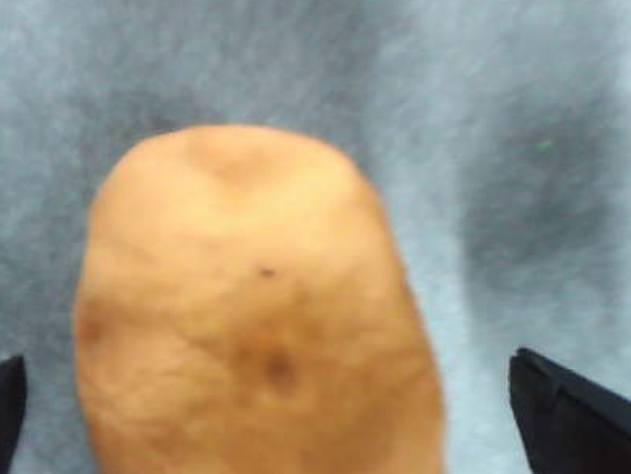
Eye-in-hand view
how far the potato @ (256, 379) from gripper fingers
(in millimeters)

19 millimeters

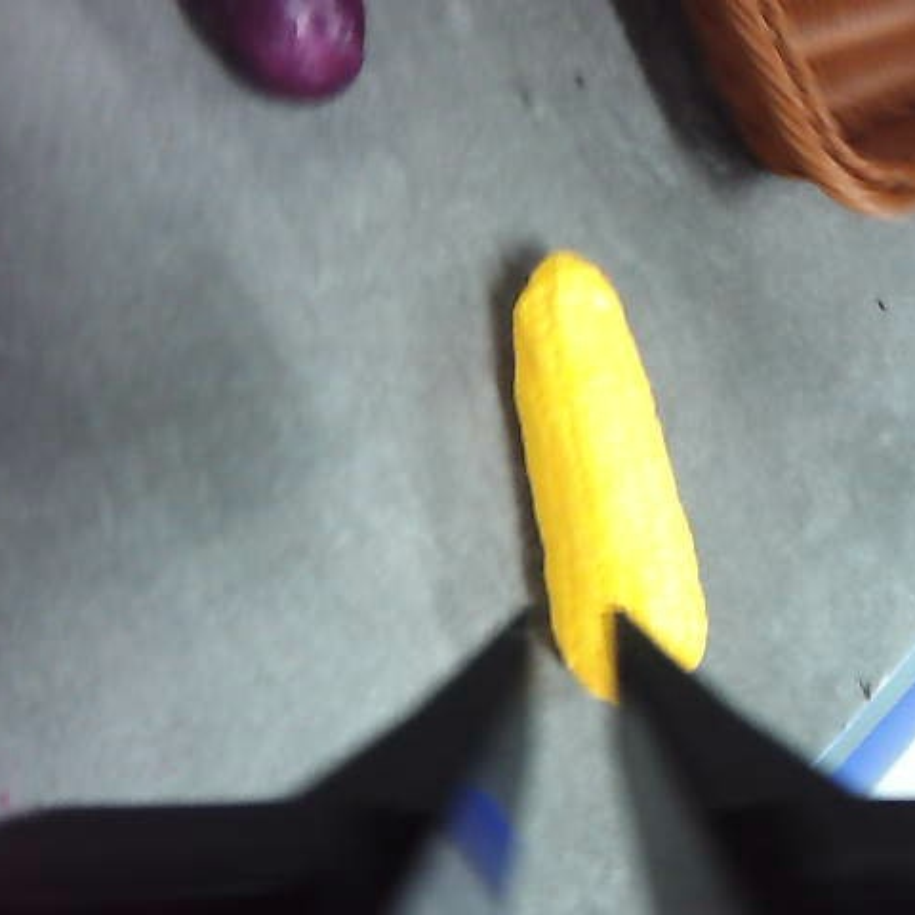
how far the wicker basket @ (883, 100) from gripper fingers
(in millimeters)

314 millimeters

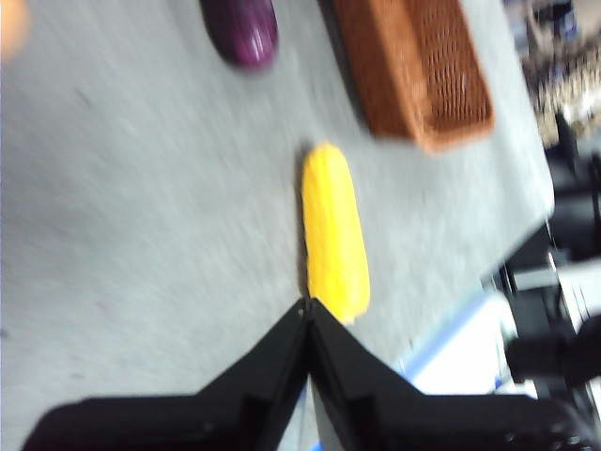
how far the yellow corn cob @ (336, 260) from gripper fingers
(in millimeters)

160 millimeters

